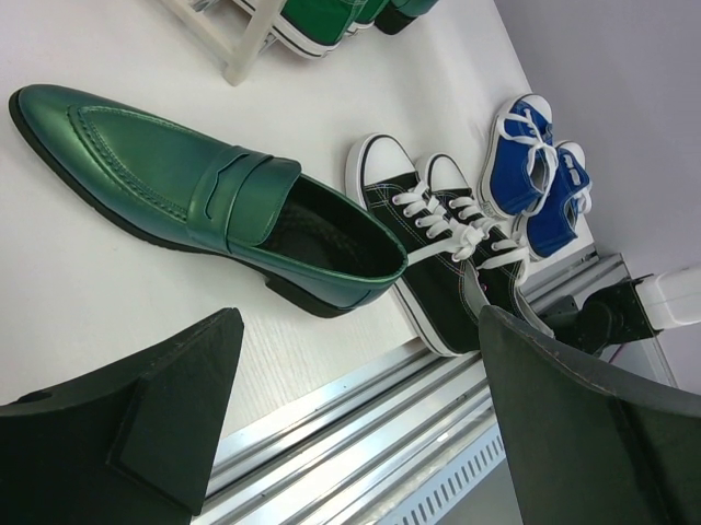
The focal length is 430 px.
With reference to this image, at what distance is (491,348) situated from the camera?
13.4 cm

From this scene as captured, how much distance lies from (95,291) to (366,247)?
0.684 ft

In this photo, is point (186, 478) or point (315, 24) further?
point (315, 24)

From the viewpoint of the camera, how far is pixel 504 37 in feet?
2.402

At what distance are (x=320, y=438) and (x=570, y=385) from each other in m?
0.327

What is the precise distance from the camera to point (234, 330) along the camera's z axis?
14.2cm

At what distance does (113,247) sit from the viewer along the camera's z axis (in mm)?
320

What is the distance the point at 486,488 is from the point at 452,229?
0.931 ft

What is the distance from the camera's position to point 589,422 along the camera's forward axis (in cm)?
7.6

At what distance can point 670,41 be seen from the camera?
2.049 ft

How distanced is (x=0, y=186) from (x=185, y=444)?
0.967ft

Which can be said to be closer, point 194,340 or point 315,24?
point 194,340

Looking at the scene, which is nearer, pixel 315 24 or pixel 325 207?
pixel 325 207

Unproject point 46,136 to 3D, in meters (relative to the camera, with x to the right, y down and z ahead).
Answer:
(-0.202, -0.083, 0.276)

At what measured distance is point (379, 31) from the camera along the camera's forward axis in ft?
1.814

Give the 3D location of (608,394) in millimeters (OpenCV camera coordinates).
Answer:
(43, 23, 73)

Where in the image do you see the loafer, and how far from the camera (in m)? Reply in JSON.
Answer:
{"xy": [208, 203], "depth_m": 0.296}

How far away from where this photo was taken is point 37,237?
29.6 cm
